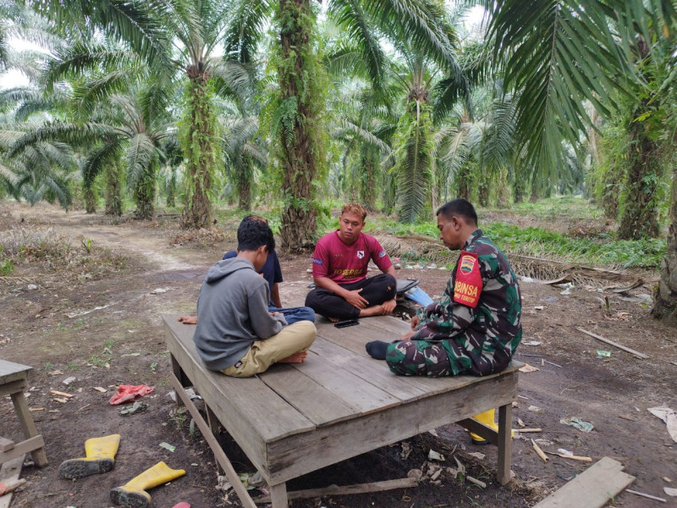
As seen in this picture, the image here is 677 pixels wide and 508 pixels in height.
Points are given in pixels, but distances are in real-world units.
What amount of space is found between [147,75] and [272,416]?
13366mm

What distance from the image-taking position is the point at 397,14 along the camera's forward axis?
760 centimetres

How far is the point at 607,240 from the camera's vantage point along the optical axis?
9.65 metres

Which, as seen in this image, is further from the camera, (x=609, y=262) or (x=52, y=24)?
(x=52, y=24)

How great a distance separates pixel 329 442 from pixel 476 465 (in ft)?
4.34

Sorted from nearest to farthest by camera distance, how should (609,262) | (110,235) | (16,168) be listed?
(609,262)
(110,235)
(16,168)

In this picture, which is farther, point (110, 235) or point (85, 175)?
point (85, 175)

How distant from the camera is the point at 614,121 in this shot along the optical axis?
9.69 meters

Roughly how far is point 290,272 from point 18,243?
5.49m

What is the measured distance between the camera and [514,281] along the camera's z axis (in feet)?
8.28

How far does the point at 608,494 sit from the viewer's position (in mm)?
2477

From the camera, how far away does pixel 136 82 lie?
545 inches

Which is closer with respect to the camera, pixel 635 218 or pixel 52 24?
pixel 635 218

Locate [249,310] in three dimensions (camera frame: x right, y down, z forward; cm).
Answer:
(-51, 32, 254)

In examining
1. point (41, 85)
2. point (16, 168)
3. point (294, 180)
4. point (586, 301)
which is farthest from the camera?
point (16, 168)

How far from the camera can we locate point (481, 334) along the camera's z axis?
8.24ft

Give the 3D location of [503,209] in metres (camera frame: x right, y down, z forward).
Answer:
(8.28, -2.24, 22.48)

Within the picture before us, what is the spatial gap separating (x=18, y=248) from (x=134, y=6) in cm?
508

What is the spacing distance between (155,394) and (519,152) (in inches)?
137

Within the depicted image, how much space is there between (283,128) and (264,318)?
22.5 feet

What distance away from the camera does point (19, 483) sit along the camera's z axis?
2660 millimetres

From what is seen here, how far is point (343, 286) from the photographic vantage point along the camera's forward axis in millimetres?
4215

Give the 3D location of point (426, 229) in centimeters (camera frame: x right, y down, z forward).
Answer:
(218, -59, 1101)
